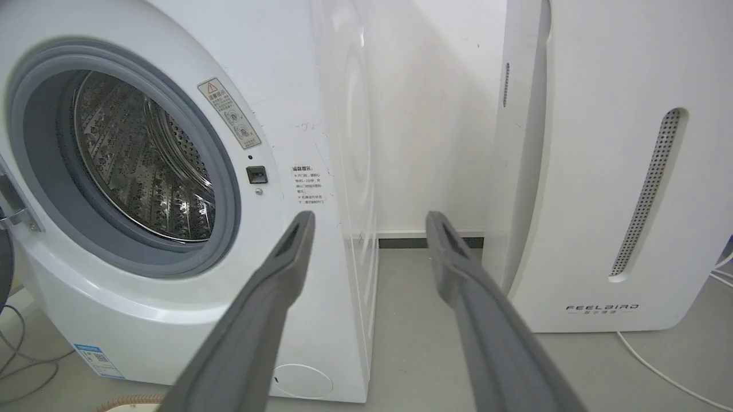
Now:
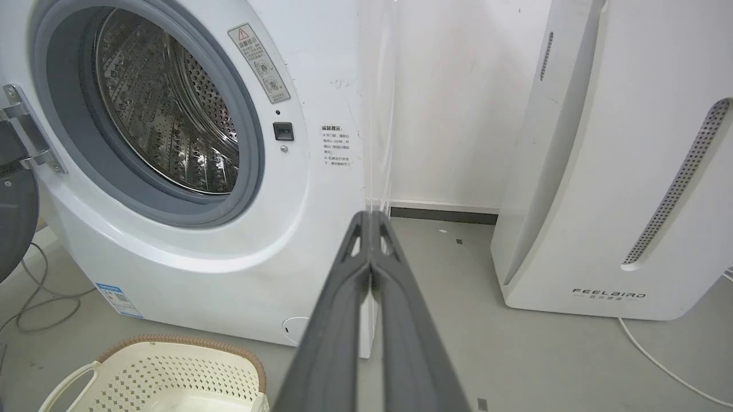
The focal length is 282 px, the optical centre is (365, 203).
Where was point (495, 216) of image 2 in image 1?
[481, 239]
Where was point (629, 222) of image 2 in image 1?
[608, 233]
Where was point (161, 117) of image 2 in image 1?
[142, 168]
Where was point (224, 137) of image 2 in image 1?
[207, 183]
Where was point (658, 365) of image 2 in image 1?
[663, 377]
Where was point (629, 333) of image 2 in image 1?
[629, 347]
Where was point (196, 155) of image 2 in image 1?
[179, 203]
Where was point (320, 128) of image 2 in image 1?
[291, 169]
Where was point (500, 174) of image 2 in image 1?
[482, 198]
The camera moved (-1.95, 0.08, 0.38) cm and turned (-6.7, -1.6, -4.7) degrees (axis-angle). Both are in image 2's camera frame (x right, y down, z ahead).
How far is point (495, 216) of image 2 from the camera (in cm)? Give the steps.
In image 1: (481, 239)
Lens distortion: small
Corrected for the turn = (481, 239) rotated by (6.7, 1.6, 4.7) degrees = (487, 216)
Parallax in x = 487 - 495 = -8 px, too small to triangulate
Depth by eye: about 90.9 cm
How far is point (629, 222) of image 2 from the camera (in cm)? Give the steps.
In image 1: (608, 233)
Lens distortion: too large to triangulate
Depth by eye: about 46.6 cm
